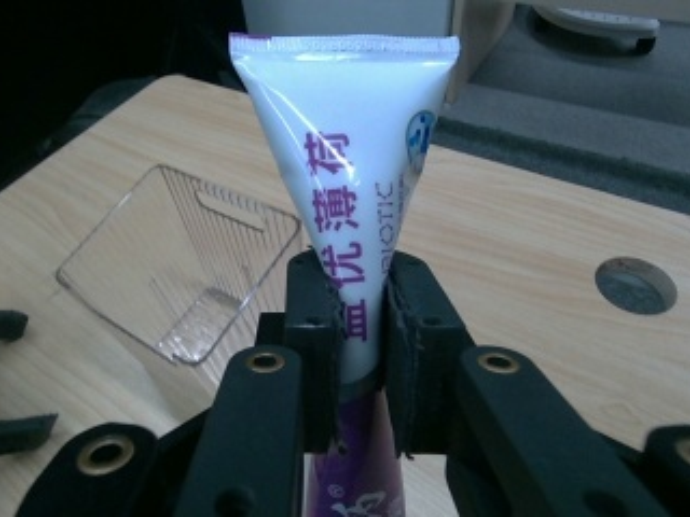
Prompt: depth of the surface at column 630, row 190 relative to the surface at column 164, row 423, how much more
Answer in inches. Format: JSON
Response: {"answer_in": 36.7}

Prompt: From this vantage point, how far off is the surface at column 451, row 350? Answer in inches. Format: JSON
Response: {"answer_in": 3.0}

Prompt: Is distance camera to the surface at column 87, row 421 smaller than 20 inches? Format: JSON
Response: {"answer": true}

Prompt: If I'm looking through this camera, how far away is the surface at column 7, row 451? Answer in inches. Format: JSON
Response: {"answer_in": 10.5}

